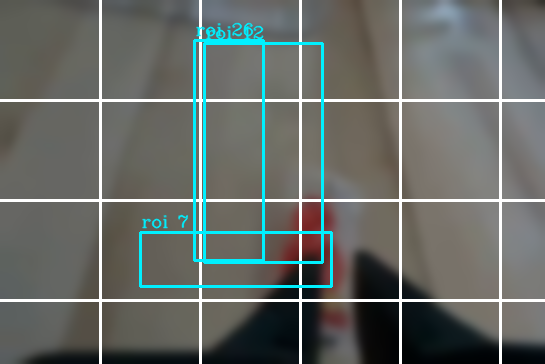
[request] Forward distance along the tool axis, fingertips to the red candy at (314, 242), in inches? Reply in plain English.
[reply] 1.9in from the fingertips.
